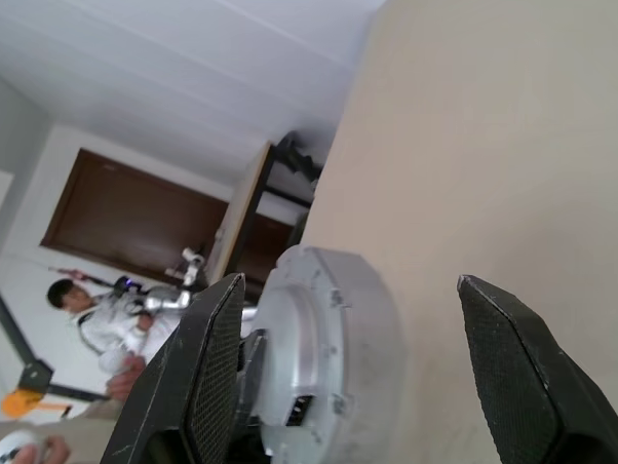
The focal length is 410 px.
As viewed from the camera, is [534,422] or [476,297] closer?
[534,422]

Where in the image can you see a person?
[97,321]

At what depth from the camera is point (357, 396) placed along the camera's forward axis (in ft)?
0.383

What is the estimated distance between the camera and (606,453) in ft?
0.202

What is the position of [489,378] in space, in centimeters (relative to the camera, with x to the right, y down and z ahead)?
(4.1, 3.3, 9.0)

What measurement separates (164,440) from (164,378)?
1.0 centimetres

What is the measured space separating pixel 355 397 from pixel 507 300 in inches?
2.06

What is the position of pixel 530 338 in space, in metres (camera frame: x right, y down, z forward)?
(0.042, 0.020, 0.076)

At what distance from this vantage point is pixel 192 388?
0.222ft

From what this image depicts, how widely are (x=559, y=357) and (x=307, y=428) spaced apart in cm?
7.8

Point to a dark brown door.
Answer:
(138, 229)

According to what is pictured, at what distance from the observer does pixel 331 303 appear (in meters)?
0.121

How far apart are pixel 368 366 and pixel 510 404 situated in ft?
0.146

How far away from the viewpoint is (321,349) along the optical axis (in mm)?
118

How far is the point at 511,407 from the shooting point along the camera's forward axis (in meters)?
0.080

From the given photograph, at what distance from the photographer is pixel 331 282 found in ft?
0.394

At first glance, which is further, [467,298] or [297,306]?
[297,306]

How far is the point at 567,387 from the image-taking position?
6.8 cm

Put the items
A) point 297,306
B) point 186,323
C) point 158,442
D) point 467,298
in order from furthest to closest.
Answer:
point 297,306 → point 467,298 → point 186,323 → point 158,442
